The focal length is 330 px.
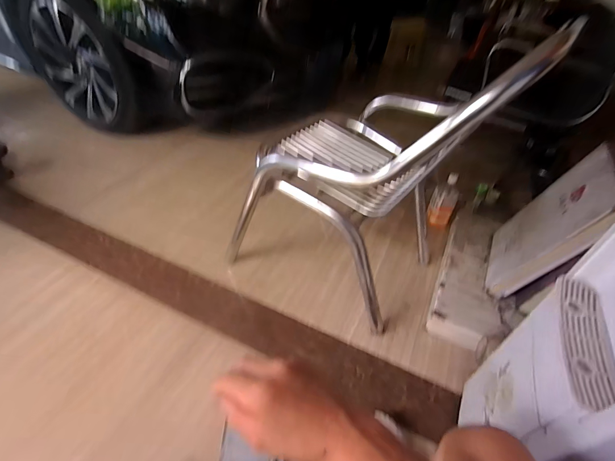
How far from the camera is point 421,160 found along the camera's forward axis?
1.800ft

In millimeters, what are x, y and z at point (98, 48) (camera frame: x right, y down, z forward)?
(-871, -757, 1386)

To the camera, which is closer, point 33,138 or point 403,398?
point 403,398

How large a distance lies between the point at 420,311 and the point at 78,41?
1.768 m

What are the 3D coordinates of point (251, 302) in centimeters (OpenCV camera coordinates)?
(-17.0, 21.8, 101.1)

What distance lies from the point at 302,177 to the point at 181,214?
66.5 centimetres

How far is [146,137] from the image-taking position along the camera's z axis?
1.696 m

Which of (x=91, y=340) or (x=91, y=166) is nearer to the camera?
(x=91, y=340)

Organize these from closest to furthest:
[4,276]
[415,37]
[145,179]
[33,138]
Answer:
[4,276] → [145,179] → [33,138] → [415,37]

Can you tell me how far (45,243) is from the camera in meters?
1.148

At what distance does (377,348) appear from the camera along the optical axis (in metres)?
0.923

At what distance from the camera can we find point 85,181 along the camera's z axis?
153.6 cm

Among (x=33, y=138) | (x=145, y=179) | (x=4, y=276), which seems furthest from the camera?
(x=33, y=138)

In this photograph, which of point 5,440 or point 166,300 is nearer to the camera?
point 5,440

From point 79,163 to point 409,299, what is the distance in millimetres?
1631

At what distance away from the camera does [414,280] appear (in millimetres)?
1081

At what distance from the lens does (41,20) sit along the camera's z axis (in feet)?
4.781

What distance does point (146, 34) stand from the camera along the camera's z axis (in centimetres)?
158.8

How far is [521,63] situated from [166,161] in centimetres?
150.6

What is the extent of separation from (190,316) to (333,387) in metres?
0.450

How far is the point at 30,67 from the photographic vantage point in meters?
1.792

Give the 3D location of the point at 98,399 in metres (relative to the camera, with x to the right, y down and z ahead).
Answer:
(-0.504, 0.407, 0.802)

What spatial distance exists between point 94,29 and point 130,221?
82.9 centimetres
